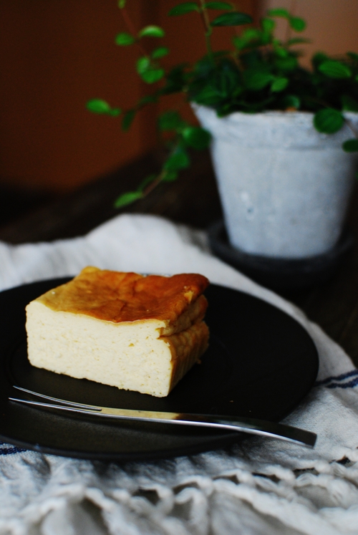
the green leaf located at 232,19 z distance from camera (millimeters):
451
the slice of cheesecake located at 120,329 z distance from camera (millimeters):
397
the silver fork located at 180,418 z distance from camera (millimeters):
361
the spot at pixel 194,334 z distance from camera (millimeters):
415
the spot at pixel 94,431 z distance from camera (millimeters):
355
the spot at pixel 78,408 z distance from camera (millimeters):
372
